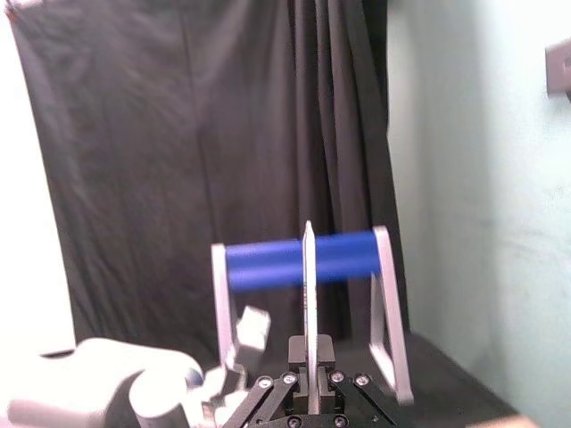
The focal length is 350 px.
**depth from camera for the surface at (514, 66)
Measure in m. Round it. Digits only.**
0.77

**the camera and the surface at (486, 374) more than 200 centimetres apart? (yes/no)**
no

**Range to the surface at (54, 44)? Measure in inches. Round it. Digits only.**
53

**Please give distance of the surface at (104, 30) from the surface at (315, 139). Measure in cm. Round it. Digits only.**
91

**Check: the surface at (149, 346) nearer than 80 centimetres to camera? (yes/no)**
no

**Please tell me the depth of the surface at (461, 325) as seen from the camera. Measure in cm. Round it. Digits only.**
109

